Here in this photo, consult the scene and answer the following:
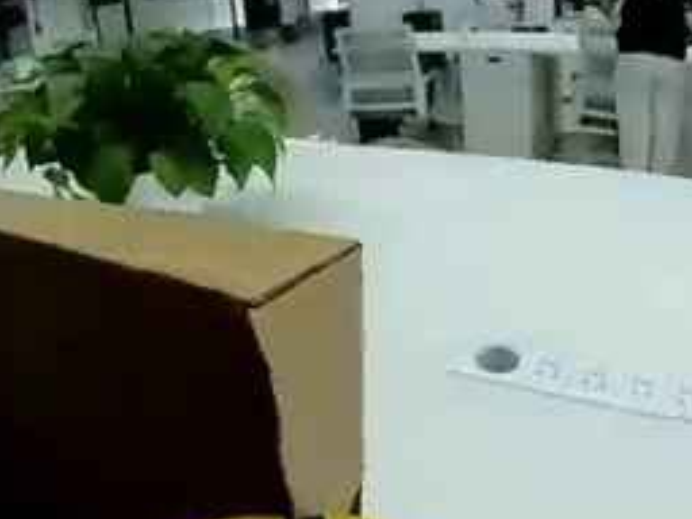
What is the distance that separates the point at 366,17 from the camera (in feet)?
17.476

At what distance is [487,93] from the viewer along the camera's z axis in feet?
9.730

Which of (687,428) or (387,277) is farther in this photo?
(387,277)

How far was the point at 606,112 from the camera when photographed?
8.781ft

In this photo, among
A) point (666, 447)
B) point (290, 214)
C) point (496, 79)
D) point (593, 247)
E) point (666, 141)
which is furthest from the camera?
point (496, 79)

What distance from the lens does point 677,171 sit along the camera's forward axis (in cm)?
250.4

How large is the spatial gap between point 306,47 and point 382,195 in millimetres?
4904

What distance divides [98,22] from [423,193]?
5515mm

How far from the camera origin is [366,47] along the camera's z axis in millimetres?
3166

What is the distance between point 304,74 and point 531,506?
5.184 meters

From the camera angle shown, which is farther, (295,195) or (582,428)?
(295,195)

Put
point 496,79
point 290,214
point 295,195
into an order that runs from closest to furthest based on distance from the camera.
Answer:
point 290,214, point 295,195, point 496,79

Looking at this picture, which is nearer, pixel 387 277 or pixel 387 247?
pixel 387 277

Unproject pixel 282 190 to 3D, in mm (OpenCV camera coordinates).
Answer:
(-103, -112, 928)

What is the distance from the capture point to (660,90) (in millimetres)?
2290

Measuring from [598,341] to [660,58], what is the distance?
234.4cm

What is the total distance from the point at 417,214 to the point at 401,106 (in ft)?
8.422

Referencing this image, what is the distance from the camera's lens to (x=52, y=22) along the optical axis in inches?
202.89

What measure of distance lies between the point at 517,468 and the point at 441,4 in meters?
5.479

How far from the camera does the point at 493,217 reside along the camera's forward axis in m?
0.760

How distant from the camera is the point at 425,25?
196.13 inches

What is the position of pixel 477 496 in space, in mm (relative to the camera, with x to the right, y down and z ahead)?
(88, 155, 347)

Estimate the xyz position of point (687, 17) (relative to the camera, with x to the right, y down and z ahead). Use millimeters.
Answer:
(1582, -1078, 2106)
